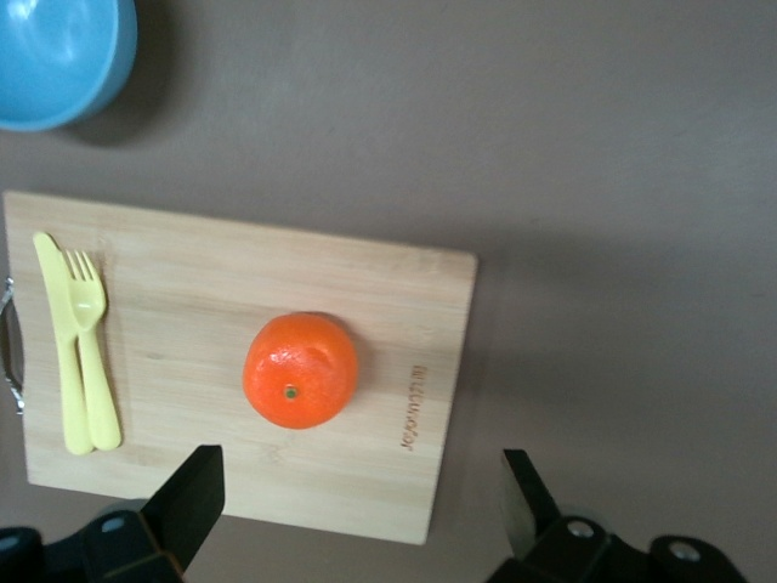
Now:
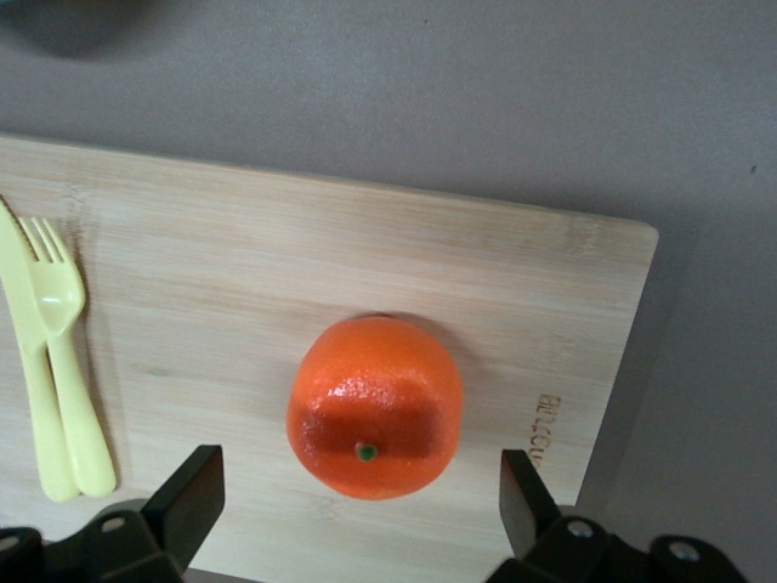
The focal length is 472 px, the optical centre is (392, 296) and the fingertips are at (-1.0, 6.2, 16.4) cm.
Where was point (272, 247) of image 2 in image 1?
[234, 269]
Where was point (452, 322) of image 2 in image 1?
[352, 317]
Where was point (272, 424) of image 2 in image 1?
[234, 392]
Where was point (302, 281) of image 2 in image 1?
[254, 291]
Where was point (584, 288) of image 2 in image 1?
[434, 294]
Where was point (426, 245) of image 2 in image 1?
[334, 268]
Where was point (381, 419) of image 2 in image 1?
[299, 372]
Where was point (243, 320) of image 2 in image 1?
[215, 318]
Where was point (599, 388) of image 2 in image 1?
[449, 360]
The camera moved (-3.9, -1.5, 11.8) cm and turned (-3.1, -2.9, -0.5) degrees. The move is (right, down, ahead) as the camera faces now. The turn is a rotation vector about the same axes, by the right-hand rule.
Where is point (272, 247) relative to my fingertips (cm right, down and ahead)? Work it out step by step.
In image 1: (234, 269)
Lens distortion: small, but there's too little parallax to triangulate reliably
Depth: about 21.6 cm
Right of the camera = (x - centre x) * depth / focal length = (272 - 392) * 21.6 / 472 = -5.5 cm
Down from the camera = (y - centre y) * depth / focal length = (247 - 296) * 21.6 / 472 = -2.2 cm
From the fingertips = (right, down, depth) - fingertips = (-5.5, -2.2, 21.6) - (-1.0, 6.2, 16.4) = (-4.5, -8.4, 5.2) cm
If I closed now, would that point be between the fingertips? no
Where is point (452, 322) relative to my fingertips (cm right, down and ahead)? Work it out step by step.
In image 1: (352, 317)
Lens distortion: small
Without the rotation = (352, 317) rotated by (3.1, 2.9, 0.5) degrees = (376, 291)
Parallax in x = 376 - 452 = -76 px
Pixels from centre = 376 - 392 = -16 px
Depth = (focal length * move right - pixels from centre * move ahead) / parallax = (472 * (-3.9) - (-16) * 11.8) / (-76) = (-1840.8 - (-188.8)) / (-76) = -1652 / (-76) = 21.7 cm
Right of the camera = (x - centre x) * depth / focal length = (452 - 392) * 21.7 / 472 = 2.8 cm
Down from the camera = (y - centre y) * depth / focal length = (322 - 296) * 21.7 / 472 = 1.2 cm
From the fingertips = (right, down, depth) - fingertips = (2.8, 1.2, 21.7) - (-1.0, 6.2, 16.4) = (3.8, -5.0, 5.3) cm
If I closed now, would that point be between the fingertips? no
